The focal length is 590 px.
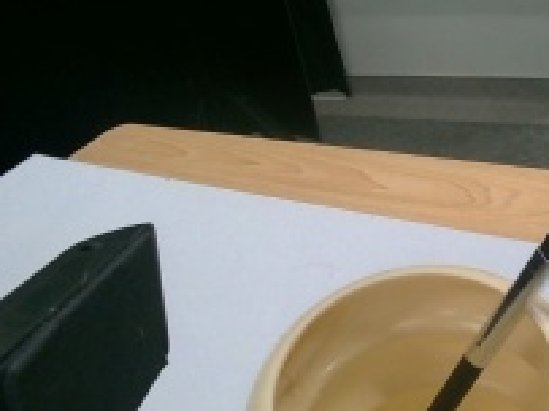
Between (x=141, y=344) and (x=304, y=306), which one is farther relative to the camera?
(x=304, y=306)

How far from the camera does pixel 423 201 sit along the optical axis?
41.0 centimetres

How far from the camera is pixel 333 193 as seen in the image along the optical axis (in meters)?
0.454

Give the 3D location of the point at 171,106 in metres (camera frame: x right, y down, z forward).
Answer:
(-0.260, -0.259, 1.627)

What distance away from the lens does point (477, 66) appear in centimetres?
170.1

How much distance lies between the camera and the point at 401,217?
403 mm

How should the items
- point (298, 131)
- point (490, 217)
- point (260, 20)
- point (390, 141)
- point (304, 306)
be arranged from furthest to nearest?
point (390, 141)
point (298, 131)
point (260, 20)
point (490, 217)
point (304, 306)

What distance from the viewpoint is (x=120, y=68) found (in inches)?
59.09

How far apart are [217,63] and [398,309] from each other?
139.9cm

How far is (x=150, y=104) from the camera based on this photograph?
5.184 feet

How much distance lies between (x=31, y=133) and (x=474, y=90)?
120.3 cm

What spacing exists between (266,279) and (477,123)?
1.435m

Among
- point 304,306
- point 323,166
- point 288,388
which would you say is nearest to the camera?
point 288,388

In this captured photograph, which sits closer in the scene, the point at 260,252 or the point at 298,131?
the point at 260,252

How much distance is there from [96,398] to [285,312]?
0.262m

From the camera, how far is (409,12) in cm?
172.6

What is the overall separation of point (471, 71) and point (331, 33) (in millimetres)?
470

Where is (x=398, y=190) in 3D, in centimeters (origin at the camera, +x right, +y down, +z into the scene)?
(9.3, -1.1, 42.9)

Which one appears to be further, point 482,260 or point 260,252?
point 260,252

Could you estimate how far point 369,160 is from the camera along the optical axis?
18.75 inches

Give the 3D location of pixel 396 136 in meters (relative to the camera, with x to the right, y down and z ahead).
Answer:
(0.363, -0.204, 1.713)

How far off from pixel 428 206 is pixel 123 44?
1246 millimetres

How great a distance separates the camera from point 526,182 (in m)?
0.390
